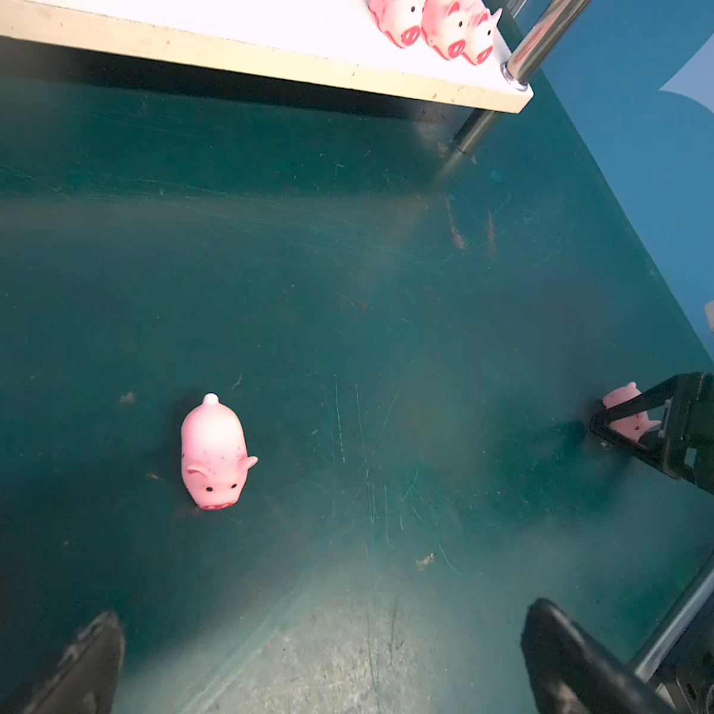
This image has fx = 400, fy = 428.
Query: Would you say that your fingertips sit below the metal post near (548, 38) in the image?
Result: yes
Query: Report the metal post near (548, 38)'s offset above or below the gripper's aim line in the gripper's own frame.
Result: up: 0.178 m
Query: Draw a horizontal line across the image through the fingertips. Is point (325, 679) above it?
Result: no
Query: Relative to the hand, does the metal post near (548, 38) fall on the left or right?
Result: right
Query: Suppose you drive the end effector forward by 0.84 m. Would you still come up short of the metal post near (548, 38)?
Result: no
